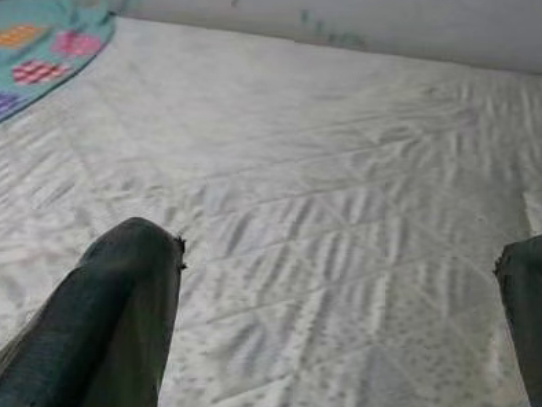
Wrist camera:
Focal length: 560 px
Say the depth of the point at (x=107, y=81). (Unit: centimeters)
About 111.6 centimeters

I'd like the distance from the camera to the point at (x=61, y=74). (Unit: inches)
About 44.5 inches

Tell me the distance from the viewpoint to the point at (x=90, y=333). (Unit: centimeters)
About 6.5 centimeters

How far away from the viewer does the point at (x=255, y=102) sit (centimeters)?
About 105.8 centimeters

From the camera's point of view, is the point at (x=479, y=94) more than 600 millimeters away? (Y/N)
Y

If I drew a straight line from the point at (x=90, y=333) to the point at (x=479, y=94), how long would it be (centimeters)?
About 115.7 centimeters

